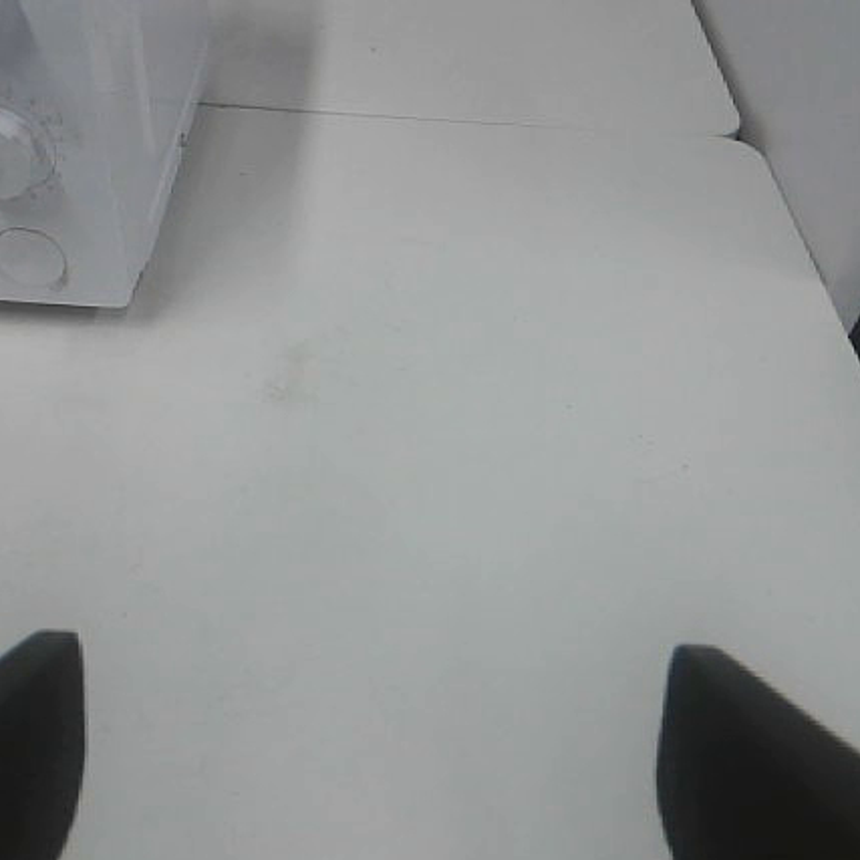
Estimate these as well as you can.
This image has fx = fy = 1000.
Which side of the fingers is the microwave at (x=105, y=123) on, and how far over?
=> 11.8cm to the left
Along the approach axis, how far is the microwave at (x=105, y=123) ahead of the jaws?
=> 37.8cm
